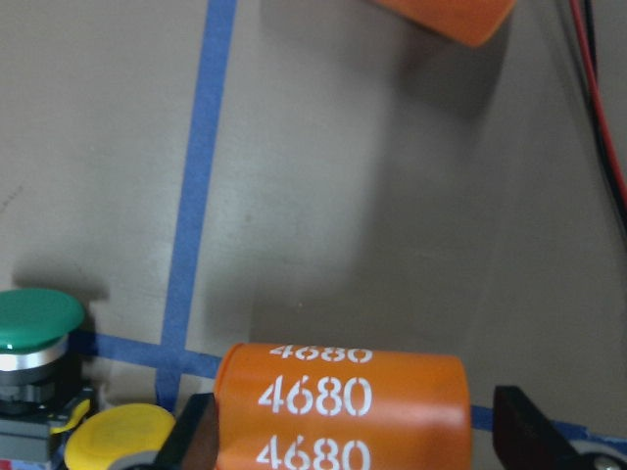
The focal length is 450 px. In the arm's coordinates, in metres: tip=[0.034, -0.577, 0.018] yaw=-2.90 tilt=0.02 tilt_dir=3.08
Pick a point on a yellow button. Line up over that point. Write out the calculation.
Yellow button: at (127, 430)
Spot straight below the gripper: (351, 399)
Error right in the image ≈ -0.082 m
Error up in the image ≈ -0.013 m
Image right, in the arm's axes = (cos(yaw), sin(yaw)) = (cos(-2.90), sin(-2.90)) = (-0.971, -0.239)
Image up, in the arm's axes = (-sin(yaw), cos(yaw)) = (0.239, -0.971)
Move = error right · image right + error up · image up = -0.082 · (-0.971, -0.239) + (-0.013) · (0.239, -0.971) = (0.077, 0.032) m
Goal = tip + move = (0.034, -0.577) + (0.077, 0.032) = (0.111, -0.545) m
Length of the move = √(0.077² + 0.032²) = 0.083 m
Lined up to begin with (within 0.02 m)? 0.083 ≥ 0.02, so no
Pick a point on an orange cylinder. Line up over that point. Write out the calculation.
Orange cylinder: at (301, 406)
Spot straight below the gripper: (351, 399)
Error right in the image ≈ -0.017 m
Error up in the image ≈ 0.008 m
Image right, in the arm's axes = (cos(yaw), sin(yaw)) = (cos(-2.90), sin(-2.90)) = (-0.971, -0.239)
Image up, in the arm's axes = (-sin(yaw), cos(yaw)) = (0.239, -0.971)
Move = error right · image right + error up · image up = -0.017 · (-0.971, -0.239) + 0.008 · (0.239, -0.971) = (0.018, -0.004) m
Goal = tip + move = (0.034, -0.577) + (0.018, -0.004) = (0.052, -0.581) m
Length of the move = √(0.018² + (-0.004)²) = 0.018 m
Lined up to begin with (within 0.02 m)? 0.018 < 0.02, so yes
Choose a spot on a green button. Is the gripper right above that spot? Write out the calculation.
Green button: at (35, 315)
Spot straight below the gripper: (351, 399)
Error right in the image ≈ -0.108 m
Error up in the image ≈ 0.033 m
Image right, in the arm's axes = (cos(yaw), sin(yaw)) = (cos(-2.90), sin(-2.90)) = (-0.971, -0.239)
Image up, in the arm's axes = (-sin(yaw), cos(yaw)) = (0.239, -0.971)
Move = error right · image right + error up · image up = -0.108 · (-0.971, -0.239) + 0.033 · (0.239, -0.971) = (0.113, -0.006) m
Goal = tip + move = (0.034, -0.577) + (0.113, -0.006) = (0.147, -0.583) m
Length of the move = √(0.113² + (-0.006)²) = 0.113 m
Lined up (within 0.02 m)? 0.113 ≥ 0.02, so no
